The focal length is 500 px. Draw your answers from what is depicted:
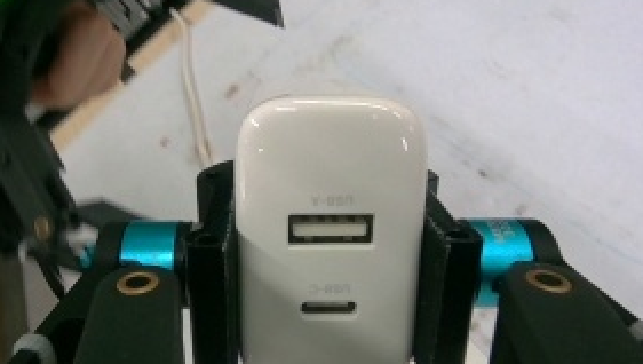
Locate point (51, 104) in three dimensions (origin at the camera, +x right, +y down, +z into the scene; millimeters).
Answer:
(-108, -31, 187)

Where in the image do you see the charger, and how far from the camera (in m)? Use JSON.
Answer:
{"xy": [330, 250], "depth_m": 0.085}

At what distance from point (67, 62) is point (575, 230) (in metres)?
0.253

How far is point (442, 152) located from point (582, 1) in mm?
138

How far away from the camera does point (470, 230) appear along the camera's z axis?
84mm

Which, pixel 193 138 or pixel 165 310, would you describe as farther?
pixel 193 138

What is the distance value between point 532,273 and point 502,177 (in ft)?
0.777

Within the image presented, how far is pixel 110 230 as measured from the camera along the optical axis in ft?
0.274

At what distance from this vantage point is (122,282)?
0.225 ft

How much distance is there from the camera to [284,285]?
8.6 cm

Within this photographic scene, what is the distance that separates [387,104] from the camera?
0.269 ft

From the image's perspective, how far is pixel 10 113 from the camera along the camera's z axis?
0.499ft

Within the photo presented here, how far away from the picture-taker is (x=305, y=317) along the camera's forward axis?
0.087m

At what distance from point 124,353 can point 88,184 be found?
0.463m

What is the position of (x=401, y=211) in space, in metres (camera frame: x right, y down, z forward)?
(0.013, 0.005, 0.085)

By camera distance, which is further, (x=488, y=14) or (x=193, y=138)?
(x=193, y=138)

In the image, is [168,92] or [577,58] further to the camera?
[168,92]

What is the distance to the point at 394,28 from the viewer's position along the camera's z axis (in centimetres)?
40.3
